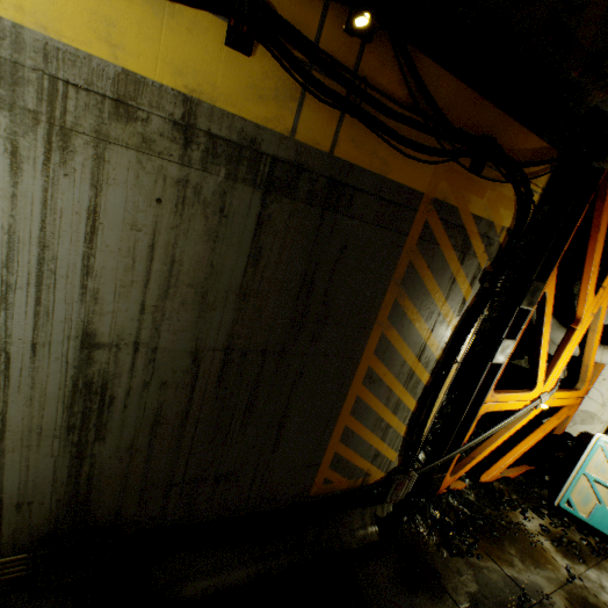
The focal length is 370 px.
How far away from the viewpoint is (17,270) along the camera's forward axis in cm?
267

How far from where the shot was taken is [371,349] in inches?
191

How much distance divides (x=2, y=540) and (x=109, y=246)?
9.94ft

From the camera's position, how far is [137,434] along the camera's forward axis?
11.9 ft

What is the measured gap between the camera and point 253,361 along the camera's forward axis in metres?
3.98

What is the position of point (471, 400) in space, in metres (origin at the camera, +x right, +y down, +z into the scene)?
(2.99, 1.75, 6.61)

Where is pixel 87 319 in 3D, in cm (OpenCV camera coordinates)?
(-179, 14, 302)

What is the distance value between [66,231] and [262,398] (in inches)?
101

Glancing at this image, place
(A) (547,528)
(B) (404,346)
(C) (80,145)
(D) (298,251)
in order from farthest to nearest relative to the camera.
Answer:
1. (A) (547,528)
2. (B) (404,346)
3. (D) (298,251)
4. (C) (80,145)

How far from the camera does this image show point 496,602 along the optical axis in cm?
565

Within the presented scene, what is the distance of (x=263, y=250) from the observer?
11.7 ft

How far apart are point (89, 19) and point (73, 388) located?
106 inches

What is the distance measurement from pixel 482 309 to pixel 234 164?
420 cm

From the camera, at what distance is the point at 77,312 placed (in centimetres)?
296

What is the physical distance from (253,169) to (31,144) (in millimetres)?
1567

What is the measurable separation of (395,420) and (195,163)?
4598 mm

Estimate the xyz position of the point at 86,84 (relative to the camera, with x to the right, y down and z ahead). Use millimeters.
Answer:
(-1436, -1438, 2522)

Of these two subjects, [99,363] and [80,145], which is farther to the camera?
[99,363]

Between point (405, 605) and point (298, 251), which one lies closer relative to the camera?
point (298, 251)

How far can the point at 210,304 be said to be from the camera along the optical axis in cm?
351

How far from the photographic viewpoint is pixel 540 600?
19.5ft

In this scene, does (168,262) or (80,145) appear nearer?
(80,145)

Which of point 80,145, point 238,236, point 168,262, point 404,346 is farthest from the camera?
point 404,346
